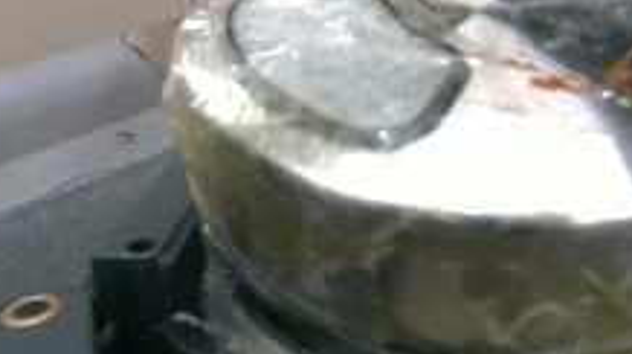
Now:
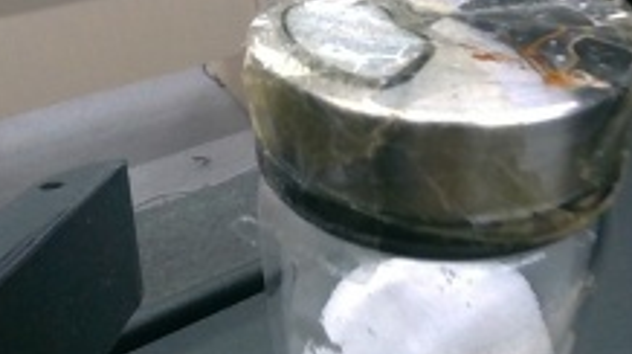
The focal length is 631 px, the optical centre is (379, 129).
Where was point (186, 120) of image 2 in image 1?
[107, 94]
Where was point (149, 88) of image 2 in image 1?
[64, 61]
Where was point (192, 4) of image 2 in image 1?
out of view
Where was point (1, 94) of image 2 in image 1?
out of view
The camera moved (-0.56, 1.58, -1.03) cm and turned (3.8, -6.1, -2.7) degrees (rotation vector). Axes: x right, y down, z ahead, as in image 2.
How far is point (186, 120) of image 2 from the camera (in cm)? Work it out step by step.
Same point in image 1: (107, 94)
Lens distortion: small
Corrected for the turn = (107, 94) rotated by (-3.8, 6.1, 2.7) degrees = (185, 126)
Shift in y = 126 - 120 = 6 px, too small to triangulate
Estimated depth: about 200.2 cm
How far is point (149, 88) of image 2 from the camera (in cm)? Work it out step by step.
Same point in image 1: (64, 61)
Lens distortion: small
Corrected for the turn = (64, 61) rotated by (-3.8, 6.1, 2.7) degrees = (148, 93)
Shift in y = 93 - 88 = 5 px, too small to triangulate
Estimated depth: about 216.4 cm
